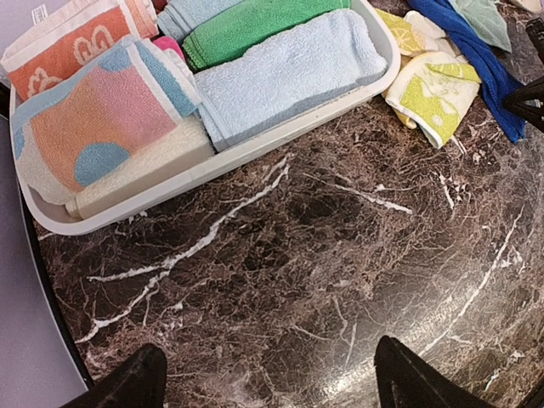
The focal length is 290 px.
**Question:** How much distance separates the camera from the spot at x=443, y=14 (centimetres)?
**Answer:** About 28.8 centimetres.

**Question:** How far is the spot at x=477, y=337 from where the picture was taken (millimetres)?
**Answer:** About 239 millimetres.

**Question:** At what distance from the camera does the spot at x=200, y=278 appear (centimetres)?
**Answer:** About 25.1 centimetres.

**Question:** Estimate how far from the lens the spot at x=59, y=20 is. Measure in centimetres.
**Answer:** About 17.3 centimetres.

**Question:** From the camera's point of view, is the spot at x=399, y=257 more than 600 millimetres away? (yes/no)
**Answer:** No.

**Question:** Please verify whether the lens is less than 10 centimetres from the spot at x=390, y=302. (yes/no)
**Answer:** No.

